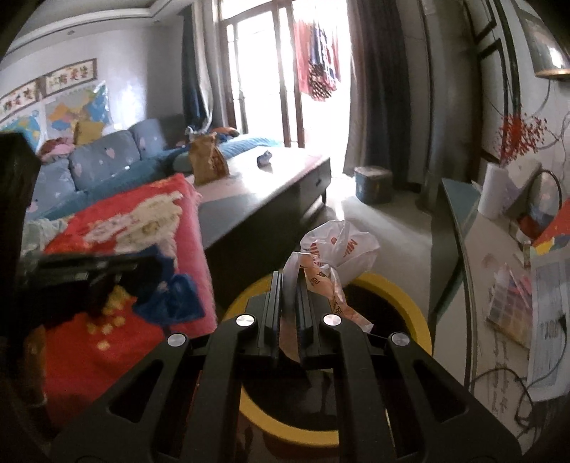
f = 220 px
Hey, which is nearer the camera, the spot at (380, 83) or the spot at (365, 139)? The spot at (380, 83)
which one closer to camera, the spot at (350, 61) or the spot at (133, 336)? The spot at (133, 336)
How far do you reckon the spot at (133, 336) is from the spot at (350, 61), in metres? Approx. 2.07 m
